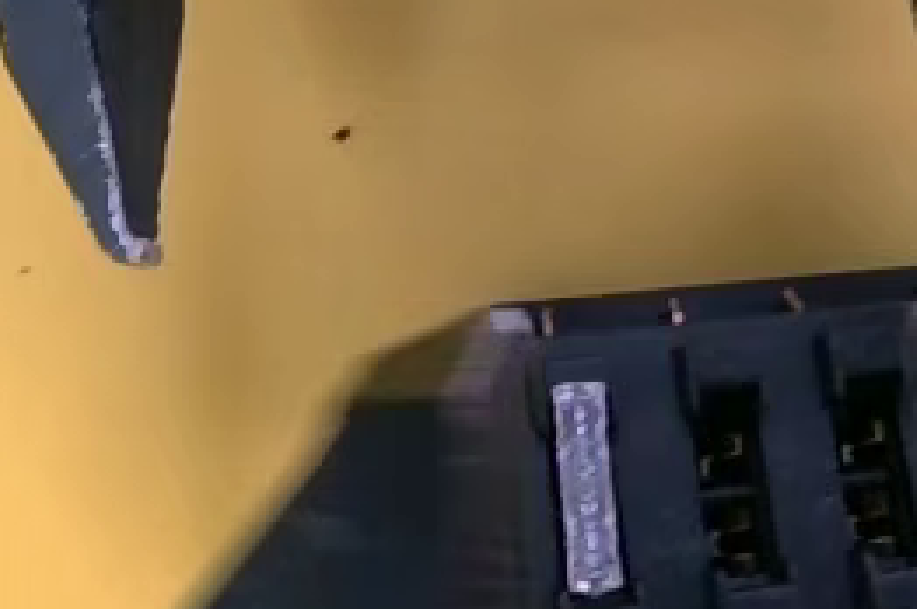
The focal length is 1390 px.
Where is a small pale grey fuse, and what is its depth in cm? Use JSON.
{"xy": [582, 400], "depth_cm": 13.2}
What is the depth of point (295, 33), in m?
0.171
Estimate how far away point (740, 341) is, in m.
0.139
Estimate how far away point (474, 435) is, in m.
0.077
